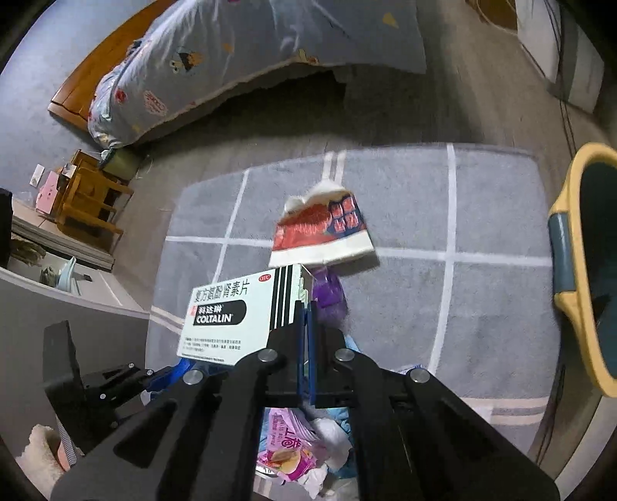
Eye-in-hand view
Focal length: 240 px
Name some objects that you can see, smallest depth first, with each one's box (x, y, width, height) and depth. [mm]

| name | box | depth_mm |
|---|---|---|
| crumpled white tissue | [310, 418, 42, 53] | 129 |
| pink snack wrapper | [257, 408, 70, 73] | 140 |
| white medicine box | [177, 264, 136, 101] | 166 |
| purple wrapper | [311, 267, 36, 60] | 190 |
| red and white wrapper | [269, 180, 105, 87] | 211 |

